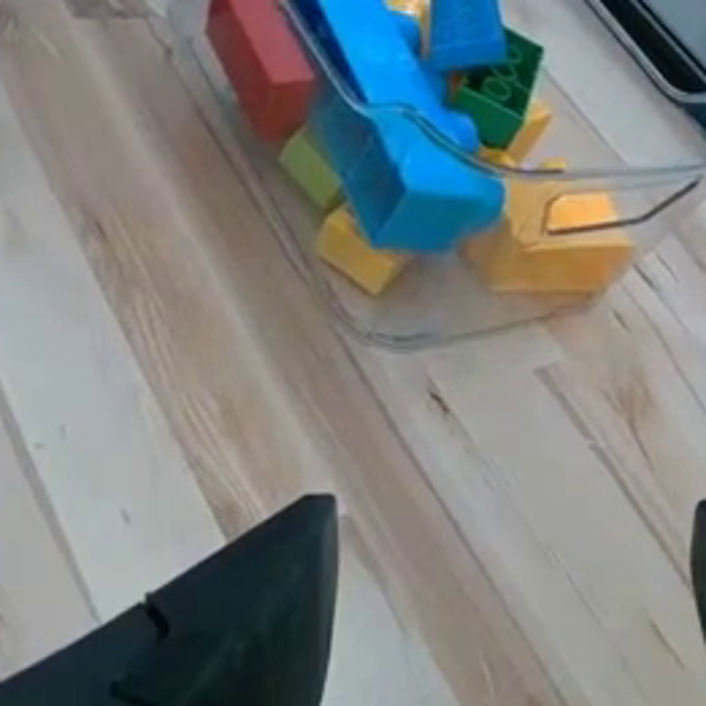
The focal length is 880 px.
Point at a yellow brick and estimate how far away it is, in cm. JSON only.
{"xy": [371, 266], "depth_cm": 35.5}
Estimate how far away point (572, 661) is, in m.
0.304
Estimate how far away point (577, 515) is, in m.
0.342
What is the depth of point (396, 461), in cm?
32.4
